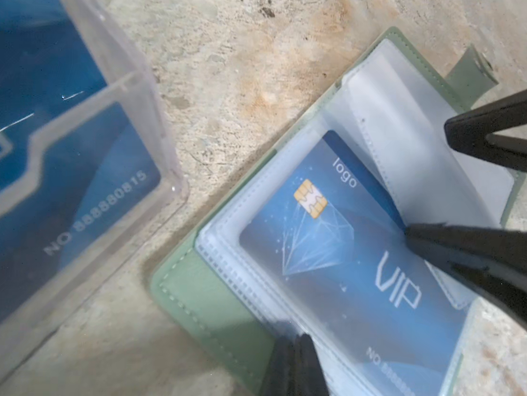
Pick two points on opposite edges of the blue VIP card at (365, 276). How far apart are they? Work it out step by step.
True size: about 8.9 cm
Edge pixels: (283, 183), (451, 373)
Size in pixels = sqrt((451 - 283)^2 + (373 - 183)^2) = 254 px
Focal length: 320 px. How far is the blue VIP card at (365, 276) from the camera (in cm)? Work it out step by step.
Depth = focal length * true size / size in pixels = 320 * 8.9 / 254 = 11.2 cm
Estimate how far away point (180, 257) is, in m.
0.093
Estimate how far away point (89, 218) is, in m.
0.076
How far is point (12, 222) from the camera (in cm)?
6.2
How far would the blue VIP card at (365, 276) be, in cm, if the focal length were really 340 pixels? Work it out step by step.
Depth = focal length * true size / size in pixels = 340 * 8.9 / 254 = 11.9 cm
